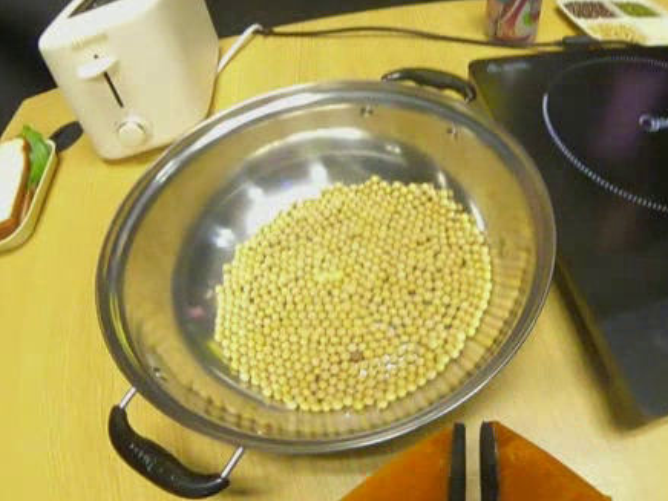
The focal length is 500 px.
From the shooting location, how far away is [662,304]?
0.209 meters

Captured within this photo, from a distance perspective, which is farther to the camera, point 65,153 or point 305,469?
point 65,153

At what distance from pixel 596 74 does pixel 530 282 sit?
24.6 centimetres

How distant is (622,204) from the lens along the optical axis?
25.3 cm

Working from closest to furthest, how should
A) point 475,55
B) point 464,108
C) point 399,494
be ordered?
point 399,494, point 464,108, point 475,55

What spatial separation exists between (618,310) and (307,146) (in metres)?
0.249

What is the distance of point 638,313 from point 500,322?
0.241 feet

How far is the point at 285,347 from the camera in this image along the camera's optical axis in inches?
11.84

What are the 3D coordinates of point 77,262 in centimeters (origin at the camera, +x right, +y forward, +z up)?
(-22.5, 38.4, -1.4)

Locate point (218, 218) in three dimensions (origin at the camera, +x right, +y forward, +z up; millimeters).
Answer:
(-86, 356, 25)

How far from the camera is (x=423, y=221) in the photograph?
33.0cm

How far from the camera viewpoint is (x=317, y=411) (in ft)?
0.864

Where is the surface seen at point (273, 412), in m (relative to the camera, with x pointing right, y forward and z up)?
(-0.038, 0.258, -0.100)

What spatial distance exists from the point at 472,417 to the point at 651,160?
0.720 feet

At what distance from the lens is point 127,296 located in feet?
0.924

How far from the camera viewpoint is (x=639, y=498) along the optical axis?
0.619 feet

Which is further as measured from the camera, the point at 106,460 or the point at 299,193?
the point at 299,193

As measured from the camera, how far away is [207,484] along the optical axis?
0.209 meters

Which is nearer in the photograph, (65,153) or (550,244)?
(550,244)

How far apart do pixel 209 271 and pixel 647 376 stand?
28.1 cm

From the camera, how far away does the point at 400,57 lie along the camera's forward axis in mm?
488

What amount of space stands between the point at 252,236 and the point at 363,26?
0.340 m

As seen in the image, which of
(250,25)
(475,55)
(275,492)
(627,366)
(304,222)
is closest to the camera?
(627,366)
